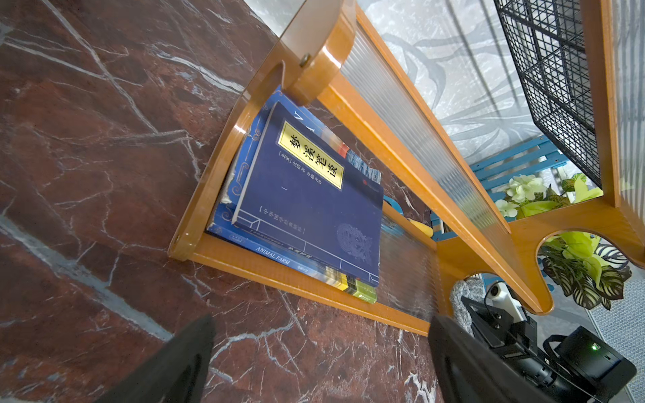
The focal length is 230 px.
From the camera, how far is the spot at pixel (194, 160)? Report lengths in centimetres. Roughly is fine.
21

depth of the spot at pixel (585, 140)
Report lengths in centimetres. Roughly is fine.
32

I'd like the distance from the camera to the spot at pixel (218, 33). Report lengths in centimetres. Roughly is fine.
29

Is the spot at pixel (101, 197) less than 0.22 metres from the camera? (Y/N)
Y.

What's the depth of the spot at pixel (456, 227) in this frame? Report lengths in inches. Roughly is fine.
7

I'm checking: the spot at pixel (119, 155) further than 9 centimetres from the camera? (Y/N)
Y.

